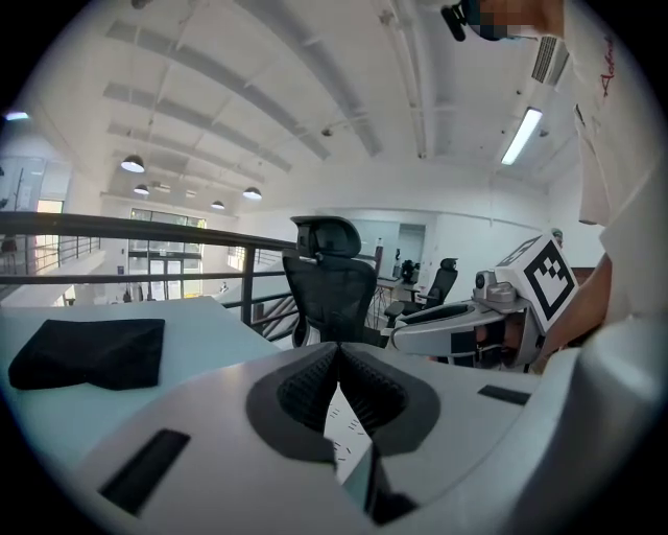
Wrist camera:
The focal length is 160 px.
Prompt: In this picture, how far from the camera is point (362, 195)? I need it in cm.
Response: 365.7 cm from the camera.

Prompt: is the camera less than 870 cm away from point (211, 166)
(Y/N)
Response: Y.

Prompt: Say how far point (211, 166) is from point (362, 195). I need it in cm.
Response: Roughly 469.3 cm in a straight line.

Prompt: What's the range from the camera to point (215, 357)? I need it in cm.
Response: Estimated at 24.2 cm.

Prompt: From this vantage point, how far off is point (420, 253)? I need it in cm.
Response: Approximately 441.2 cm.

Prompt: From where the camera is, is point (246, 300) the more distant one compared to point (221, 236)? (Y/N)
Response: Y.

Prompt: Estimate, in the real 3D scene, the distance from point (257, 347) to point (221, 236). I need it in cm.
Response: About 64.5 cm, straight-line.

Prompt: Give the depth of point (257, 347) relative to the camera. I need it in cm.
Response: It's about 31.7 cm away.

